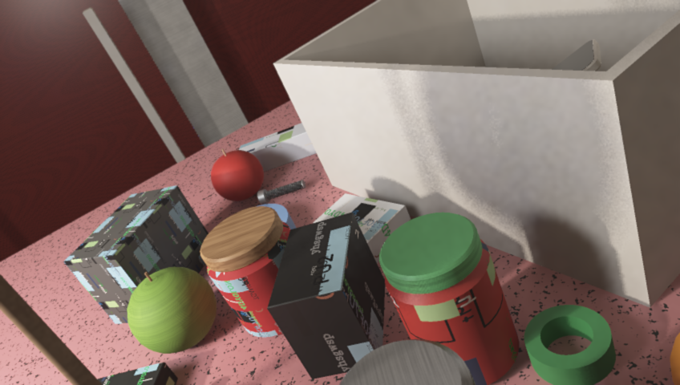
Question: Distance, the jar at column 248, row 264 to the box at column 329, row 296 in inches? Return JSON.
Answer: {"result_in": 3.8}

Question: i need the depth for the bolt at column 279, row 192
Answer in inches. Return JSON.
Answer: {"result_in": 27.9}

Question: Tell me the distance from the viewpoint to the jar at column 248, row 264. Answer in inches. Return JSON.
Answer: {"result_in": 17.7}

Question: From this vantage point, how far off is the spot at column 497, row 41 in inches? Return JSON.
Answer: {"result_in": 28.9}

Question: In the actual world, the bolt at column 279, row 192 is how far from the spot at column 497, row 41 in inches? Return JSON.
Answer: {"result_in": 14.0}

